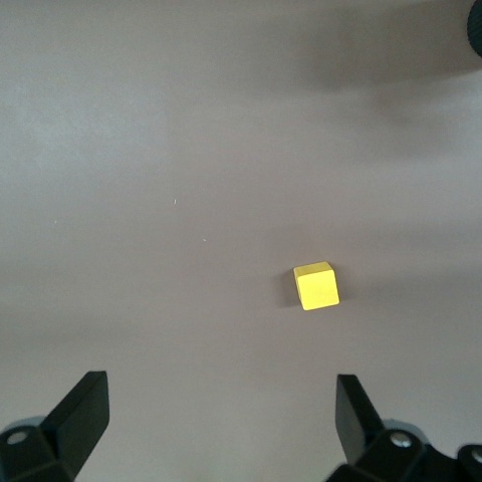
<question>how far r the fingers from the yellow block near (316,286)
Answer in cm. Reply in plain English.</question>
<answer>The Euclidean distance from the gripper fingertips to the yellow block near (316,286) is 37.2 cm.</answer>
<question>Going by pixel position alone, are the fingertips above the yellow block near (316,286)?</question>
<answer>No.</answer>
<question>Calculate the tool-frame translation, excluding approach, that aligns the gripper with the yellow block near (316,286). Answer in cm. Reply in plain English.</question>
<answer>The in-plane displacement from the gripper axis to the yellow block near (316,286) amounts to 10.2 cm right and 4.1 cm down.</answer>
